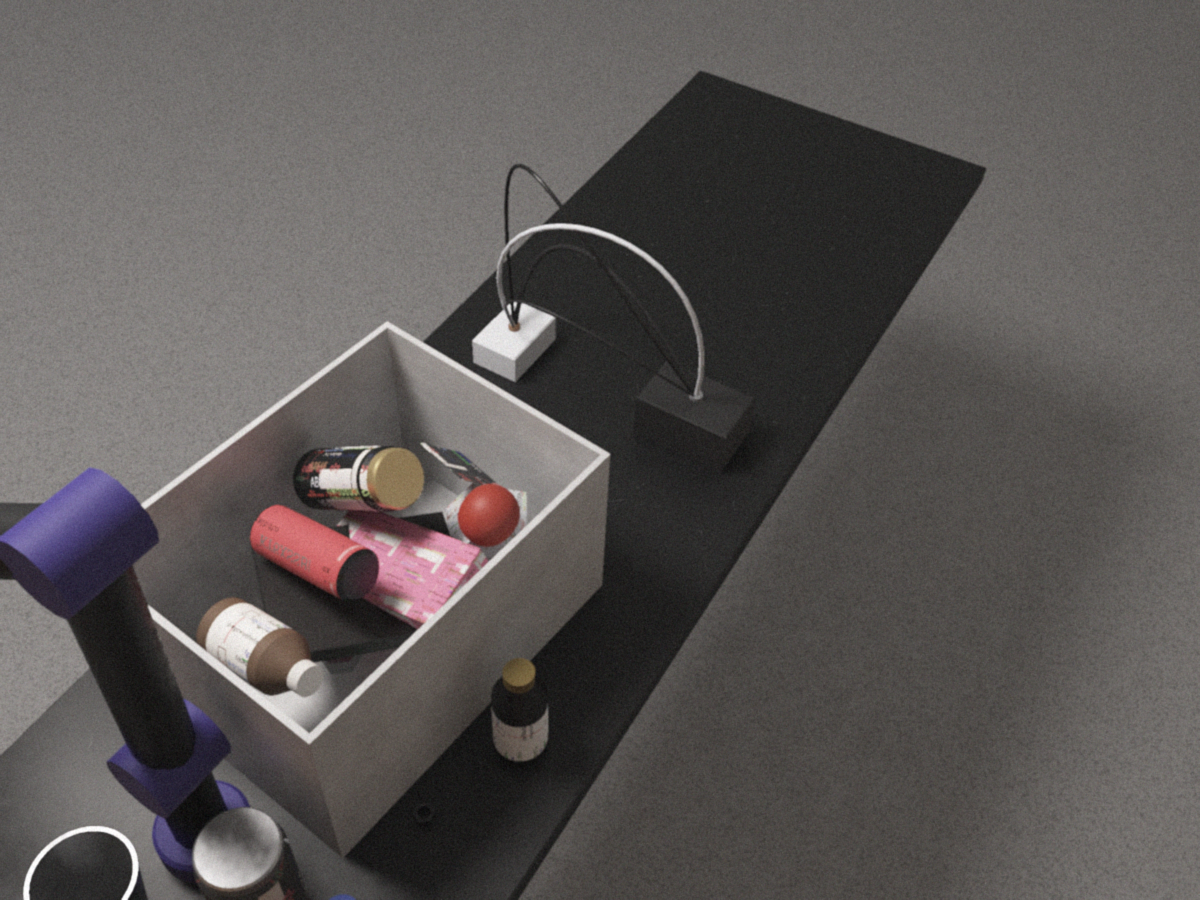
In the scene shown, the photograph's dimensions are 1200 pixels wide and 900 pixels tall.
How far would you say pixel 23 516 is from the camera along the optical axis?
2.606 ft

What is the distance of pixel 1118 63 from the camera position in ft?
12.502

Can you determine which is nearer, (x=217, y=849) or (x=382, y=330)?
(x=217, y=849)

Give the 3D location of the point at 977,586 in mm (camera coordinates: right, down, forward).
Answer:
(756, 273, 2460)

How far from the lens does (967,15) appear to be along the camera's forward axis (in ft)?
13.042

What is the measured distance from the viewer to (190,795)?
104.4 cm

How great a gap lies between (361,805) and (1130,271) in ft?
8.763

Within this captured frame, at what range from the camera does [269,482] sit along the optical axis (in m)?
1.274

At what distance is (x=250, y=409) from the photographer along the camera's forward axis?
106.73 inches

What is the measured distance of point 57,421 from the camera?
266.7 cm

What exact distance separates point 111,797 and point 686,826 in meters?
1.151

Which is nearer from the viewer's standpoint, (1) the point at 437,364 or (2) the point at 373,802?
(2) the point at 373,802

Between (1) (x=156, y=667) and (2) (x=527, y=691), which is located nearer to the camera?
(1) (x=156, y=667)

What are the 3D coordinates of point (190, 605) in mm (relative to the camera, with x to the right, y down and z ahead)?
(-422, 160, 1266)

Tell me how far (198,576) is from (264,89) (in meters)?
2.638

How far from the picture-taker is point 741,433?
1.490m

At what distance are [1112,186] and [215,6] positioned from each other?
2.738 m
